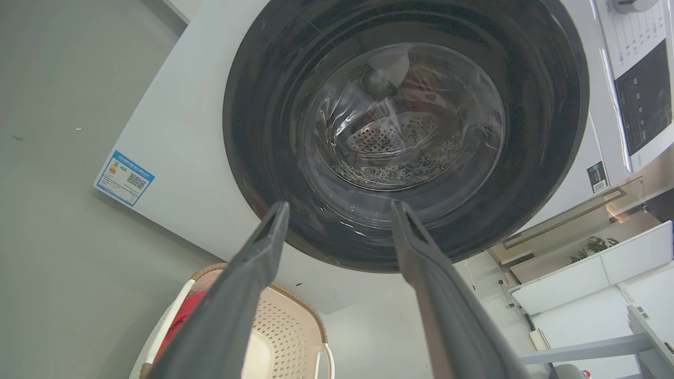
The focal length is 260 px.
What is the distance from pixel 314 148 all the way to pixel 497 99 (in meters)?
0.260

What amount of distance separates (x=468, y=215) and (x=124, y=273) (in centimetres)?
61.2

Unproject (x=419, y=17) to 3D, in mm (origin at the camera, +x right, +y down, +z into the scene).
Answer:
(85, -193, 263)

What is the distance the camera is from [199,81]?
0.323m

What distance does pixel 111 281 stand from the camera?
0.416 m

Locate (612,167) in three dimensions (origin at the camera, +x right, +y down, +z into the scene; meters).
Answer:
(0.413, -0.050, 0.365)

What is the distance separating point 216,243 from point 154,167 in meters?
0.191

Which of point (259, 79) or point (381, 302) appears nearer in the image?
point (259, 79)

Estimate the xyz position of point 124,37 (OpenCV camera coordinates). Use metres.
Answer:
(-0.630, -0.482, 0.708)

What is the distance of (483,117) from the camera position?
1.175 feet

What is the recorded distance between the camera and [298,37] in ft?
0.920

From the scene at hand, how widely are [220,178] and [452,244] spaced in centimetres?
42.1

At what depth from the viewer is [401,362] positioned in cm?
91.7

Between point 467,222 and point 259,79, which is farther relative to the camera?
point 467,222

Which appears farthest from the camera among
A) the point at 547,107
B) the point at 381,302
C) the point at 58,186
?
the point at 381,302

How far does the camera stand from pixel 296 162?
15.62 inches

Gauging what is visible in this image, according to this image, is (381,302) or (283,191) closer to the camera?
(283,191)

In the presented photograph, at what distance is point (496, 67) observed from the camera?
28.8 centimetres

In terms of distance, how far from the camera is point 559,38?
0.246m

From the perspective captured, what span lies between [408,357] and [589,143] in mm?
923

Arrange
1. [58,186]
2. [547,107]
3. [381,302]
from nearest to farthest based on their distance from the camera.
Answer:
[547,107] → [58,186] → [381,302]

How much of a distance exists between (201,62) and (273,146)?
0.436ft

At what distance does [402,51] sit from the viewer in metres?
0.307
